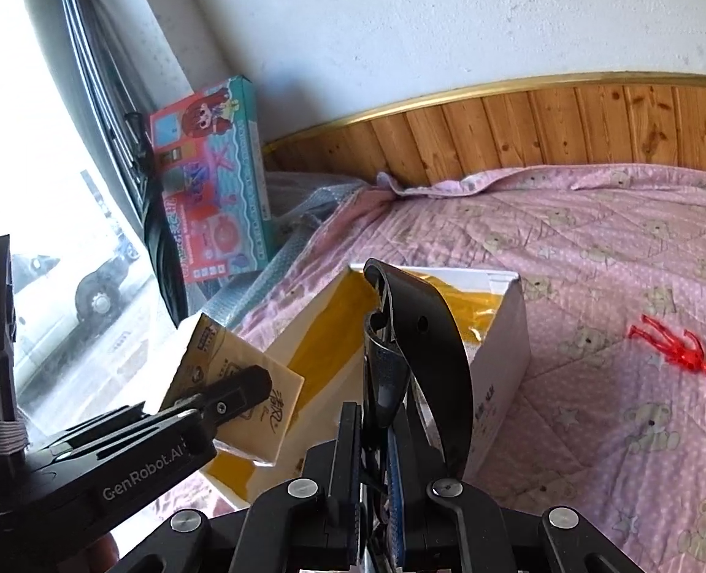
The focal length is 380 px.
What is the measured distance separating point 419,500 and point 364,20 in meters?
0.835

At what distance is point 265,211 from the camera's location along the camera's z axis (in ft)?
2.836

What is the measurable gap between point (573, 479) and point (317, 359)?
31.9 cm

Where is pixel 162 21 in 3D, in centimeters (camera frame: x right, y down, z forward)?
(-52.4, -73.7, 74.7)

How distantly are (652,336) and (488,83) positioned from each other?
1.742 feet

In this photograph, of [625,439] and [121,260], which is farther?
[121,260]

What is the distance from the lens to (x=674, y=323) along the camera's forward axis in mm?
319

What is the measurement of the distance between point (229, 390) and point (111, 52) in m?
1.279

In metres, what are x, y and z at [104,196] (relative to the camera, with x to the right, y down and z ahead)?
(-0.844, -0.322, 1.062)

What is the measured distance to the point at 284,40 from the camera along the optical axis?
77.5cm

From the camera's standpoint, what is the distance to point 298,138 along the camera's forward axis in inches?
38.17

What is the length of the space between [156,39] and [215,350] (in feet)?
3.517

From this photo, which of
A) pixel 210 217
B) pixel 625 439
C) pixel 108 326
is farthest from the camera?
pixel 108 326

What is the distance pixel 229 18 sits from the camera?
0.796 m

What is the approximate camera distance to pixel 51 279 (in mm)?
3335

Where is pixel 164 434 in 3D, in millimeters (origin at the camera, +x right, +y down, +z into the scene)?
(-59, 44, 100)

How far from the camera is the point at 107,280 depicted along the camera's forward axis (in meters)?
3.928

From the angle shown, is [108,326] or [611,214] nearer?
[611,214]

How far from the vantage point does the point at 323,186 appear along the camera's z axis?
86.2cm

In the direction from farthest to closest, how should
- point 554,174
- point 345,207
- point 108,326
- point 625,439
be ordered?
point 108,326
point 345,207
point 554,174
point 625,439

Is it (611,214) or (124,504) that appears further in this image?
(611,214)

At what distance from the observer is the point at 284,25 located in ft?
2.445

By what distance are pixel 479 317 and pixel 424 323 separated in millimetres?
318
